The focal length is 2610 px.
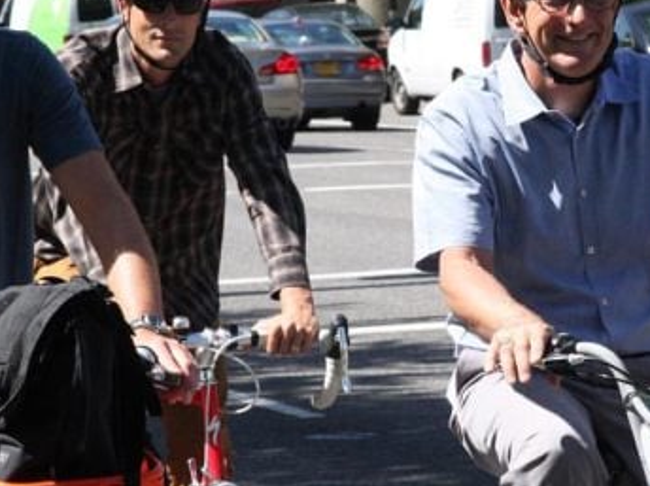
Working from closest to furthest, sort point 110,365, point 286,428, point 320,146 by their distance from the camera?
point 110,365 < point 286,428 < point 320,146

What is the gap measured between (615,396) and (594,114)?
494mm

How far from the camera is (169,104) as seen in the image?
5809 millimetres

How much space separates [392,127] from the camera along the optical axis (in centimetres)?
3314

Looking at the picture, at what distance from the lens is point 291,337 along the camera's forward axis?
4.95m

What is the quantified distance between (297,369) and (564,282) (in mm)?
7500

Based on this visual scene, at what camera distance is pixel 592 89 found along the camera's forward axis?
460 cm

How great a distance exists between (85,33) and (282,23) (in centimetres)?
2726

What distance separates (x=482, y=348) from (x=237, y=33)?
24.9 meters

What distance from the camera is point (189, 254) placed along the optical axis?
5.95 meters

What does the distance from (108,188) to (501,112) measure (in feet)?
2.34

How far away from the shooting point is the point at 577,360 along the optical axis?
412 centimetres

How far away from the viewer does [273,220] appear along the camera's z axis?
5601mm

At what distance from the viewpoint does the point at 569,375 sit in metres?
4.24

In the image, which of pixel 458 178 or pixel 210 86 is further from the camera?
pixel 210 86

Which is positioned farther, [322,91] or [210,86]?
[322,91]

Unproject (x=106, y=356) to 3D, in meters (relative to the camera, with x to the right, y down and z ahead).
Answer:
(-0.33, 0.17, 3.94)

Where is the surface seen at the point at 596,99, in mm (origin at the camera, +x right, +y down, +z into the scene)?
(475, -252, 4574)

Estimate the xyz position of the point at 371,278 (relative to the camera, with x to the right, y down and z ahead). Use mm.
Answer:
(273, 212, 15376)

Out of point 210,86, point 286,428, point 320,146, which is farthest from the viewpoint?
point 320,146

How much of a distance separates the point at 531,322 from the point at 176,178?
1.89 metres

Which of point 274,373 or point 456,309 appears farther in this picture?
point 274,373

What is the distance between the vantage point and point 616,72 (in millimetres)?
4598
